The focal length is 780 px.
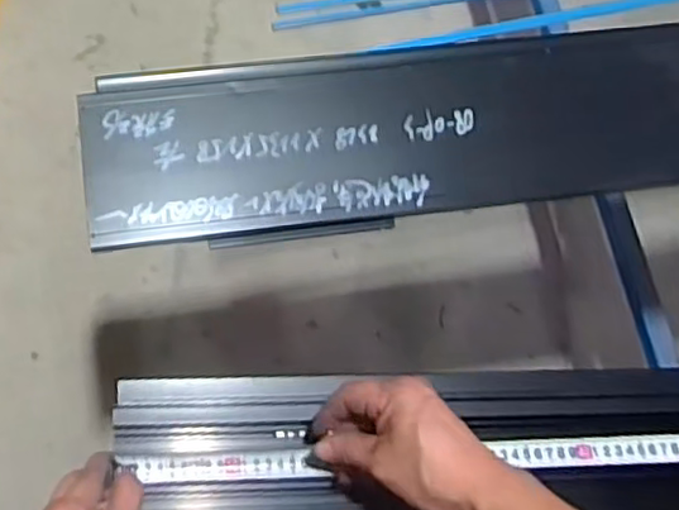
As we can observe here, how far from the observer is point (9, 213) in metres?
1.533

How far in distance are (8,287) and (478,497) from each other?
120.4 cm

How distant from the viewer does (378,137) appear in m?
0.768

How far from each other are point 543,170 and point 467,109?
10.0 centimetres

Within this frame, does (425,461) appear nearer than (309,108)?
Yes

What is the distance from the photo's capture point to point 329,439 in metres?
0.648

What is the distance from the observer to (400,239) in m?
1.708

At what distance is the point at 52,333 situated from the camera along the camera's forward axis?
152.7cm

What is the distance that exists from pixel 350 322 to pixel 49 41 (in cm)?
90.7

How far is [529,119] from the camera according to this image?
2.688ft

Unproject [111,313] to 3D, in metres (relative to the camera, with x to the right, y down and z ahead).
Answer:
(-0.455, 0.118, 1.549)

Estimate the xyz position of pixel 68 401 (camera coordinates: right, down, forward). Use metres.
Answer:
(-0.526, 0.286, 1.512)

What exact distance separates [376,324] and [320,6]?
0.754 m

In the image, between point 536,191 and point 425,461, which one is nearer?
point 425,461

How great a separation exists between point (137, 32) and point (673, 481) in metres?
1.421

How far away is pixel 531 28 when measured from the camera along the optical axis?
1552mm

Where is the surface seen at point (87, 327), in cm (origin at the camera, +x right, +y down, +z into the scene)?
(-49.8, 14.5, 153.0)

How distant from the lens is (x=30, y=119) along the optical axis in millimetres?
1582

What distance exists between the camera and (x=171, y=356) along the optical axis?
1588 millimetres

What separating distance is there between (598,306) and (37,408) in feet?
3.816
